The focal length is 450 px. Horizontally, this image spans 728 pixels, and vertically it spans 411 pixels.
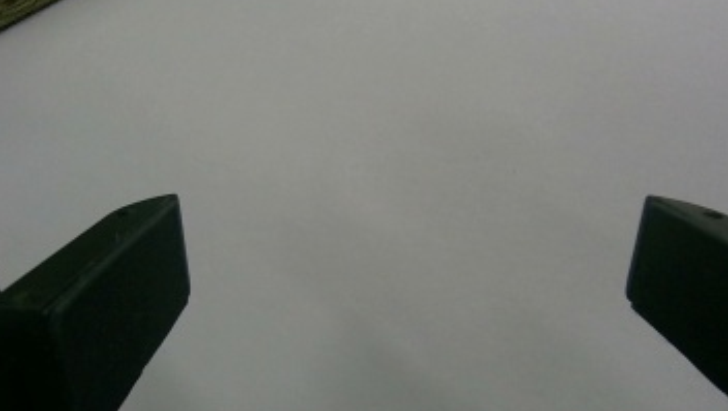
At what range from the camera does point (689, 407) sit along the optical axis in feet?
0.547

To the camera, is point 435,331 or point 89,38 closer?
point 435,331

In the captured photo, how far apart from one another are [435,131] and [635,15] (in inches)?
6.17

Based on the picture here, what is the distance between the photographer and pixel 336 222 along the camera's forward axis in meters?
0.227

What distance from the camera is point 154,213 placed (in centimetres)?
8.0

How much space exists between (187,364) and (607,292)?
0.602ft

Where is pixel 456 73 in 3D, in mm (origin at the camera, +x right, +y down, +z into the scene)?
(56, -80, 270)

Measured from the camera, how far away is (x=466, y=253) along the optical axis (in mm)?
210

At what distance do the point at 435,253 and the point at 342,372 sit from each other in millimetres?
67

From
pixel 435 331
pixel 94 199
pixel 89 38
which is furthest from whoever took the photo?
pixel 89 38

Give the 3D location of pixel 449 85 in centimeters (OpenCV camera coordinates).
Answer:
(5.1, -7.2, 26.6)

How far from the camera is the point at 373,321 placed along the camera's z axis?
0.198 metres

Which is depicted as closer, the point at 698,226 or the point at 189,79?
the point at 698,226

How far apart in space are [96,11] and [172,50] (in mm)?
97

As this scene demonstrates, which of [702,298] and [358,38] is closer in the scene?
[702,298]

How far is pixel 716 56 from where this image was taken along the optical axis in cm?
25.3

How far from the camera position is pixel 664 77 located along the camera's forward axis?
0.249 metres

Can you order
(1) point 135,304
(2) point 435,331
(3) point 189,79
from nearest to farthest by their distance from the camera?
(1) point 135,304 → (2) point 435,331 → (3) point 189,79

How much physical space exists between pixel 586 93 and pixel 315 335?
196 millimetres

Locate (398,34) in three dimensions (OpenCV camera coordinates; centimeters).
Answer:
(2.3, -11.5, 29.6)

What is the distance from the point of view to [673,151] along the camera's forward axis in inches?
8.82

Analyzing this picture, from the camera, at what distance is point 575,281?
0.196 meters

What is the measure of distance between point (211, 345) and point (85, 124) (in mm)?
179
